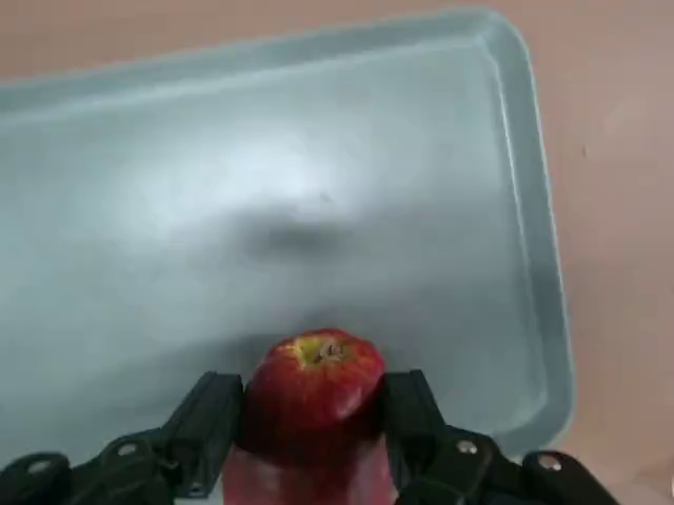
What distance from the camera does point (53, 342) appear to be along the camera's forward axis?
0.696 ft

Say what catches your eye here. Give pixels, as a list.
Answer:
- red apple (317, 392)

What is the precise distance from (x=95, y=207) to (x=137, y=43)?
0.279 ft

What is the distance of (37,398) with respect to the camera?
215 mm

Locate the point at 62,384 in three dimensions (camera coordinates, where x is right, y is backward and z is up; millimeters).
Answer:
(-148, -215, -68)

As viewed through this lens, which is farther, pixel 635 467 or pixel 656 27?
pixel 635 467

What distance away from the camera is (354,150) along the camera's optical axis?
21.9 centimetres

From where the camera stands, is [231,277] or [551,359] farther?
[551,359]

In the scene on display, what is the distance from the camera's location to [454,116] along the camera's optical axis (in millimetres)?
223

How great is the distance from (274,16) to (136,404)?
8.63 inches

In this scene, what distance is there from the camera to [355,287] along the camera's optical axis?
0.23m

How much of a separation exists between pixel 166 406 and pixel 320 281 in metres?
0.11

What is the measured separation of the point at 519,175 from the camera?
0.757 ft

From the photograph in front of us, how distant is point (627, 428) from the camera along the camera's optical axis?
0.26 m

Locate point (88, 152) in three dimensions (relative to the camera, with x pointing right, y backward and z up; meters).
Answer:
(-0.127, -0.204, 0.053)

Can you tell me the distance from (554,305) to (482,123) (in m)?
0.11

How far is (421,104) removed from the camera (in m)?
0.22
